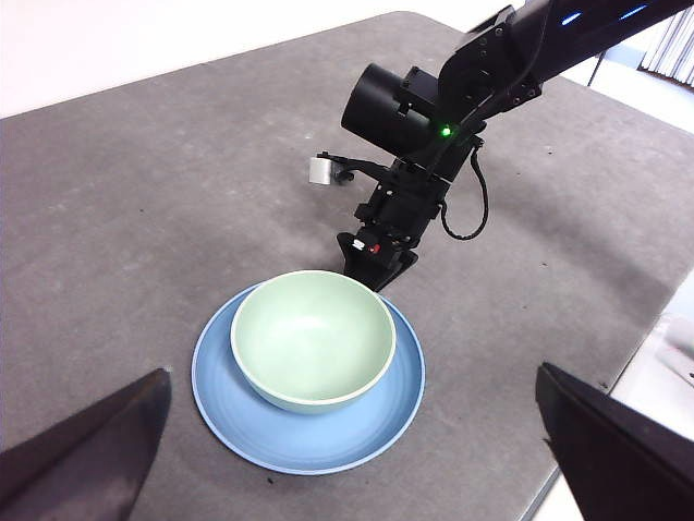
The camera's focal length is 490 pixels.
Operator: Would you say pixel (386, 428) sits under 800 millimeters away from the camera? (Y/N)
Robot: Y
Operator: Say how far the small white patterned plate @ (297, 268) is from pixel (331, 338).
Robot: not in this picture
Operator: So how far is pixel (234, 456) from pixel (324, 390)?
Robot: 90 millimeters
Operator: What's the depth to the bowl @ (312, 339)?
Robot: 471 millimeters
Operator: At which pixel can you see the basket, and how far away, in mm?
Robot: not in the image
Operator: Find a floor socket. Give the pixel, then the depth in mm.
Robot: not found
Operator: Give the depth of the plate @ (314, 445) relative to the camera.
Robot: 404 millimeters
